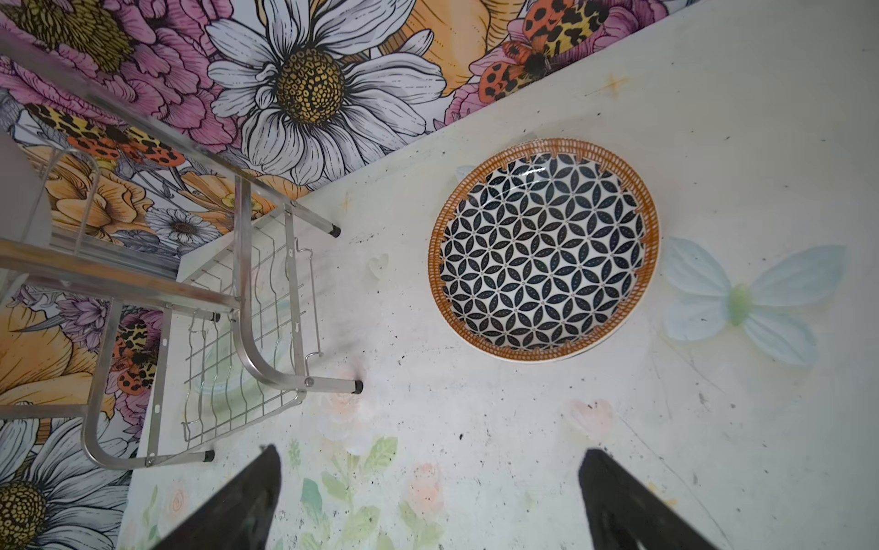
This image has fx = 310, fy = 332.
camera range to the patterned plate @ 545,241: 0.31m
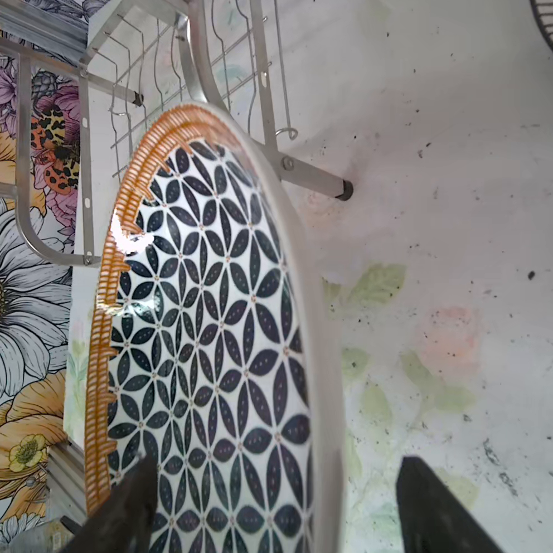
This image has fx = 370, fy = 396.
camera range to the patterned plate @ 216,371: 0.17m
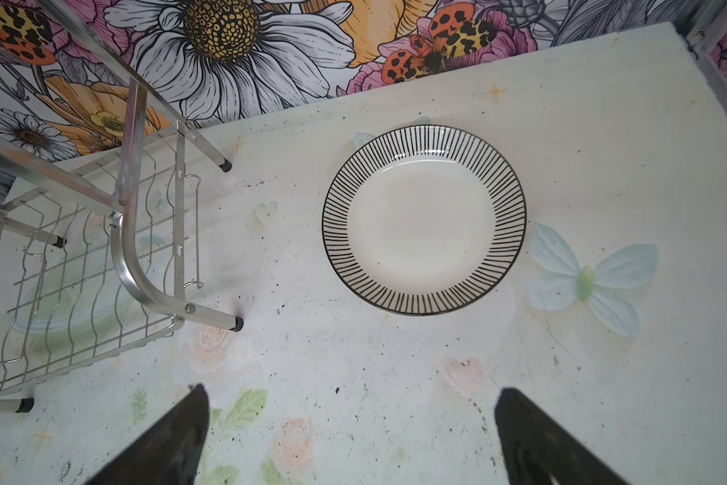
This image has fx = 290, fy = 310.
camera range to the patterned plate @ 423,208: 0.34m
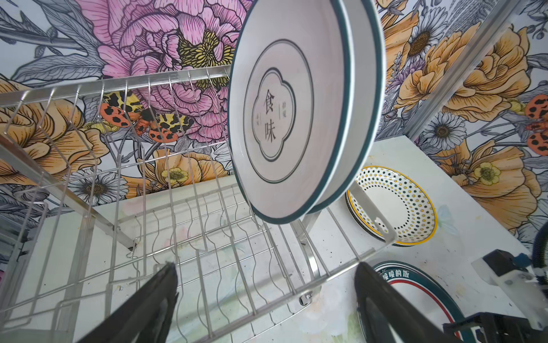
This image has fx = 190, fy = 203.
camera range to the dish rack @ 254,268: 0.41m
